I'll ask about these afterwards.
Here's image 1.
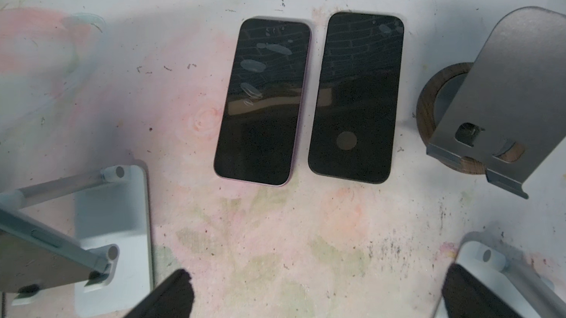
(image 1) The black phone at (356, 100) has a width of 7.1 centimeters.
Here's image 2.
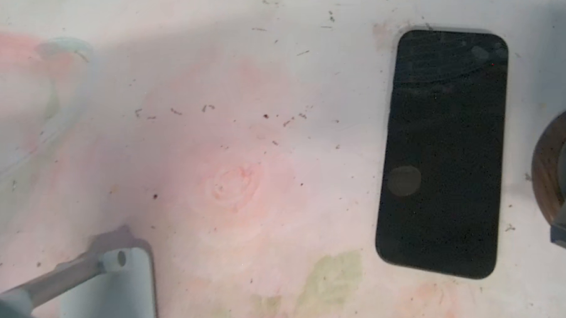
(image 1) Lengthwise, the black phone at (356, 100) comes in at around 14.8 centimeters.
